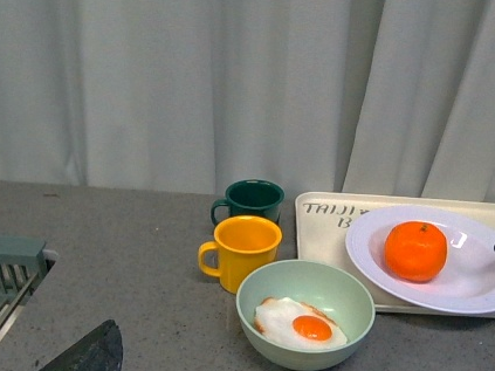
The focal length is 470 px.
1. Set the gripper width for the orange seen at (414,245): how wide is it?
~7.1 cm.
2. In three-dimensional space, how far apart are the orange seen at (414,245) and the plate seen at (482,280)?
~11.1 cm.
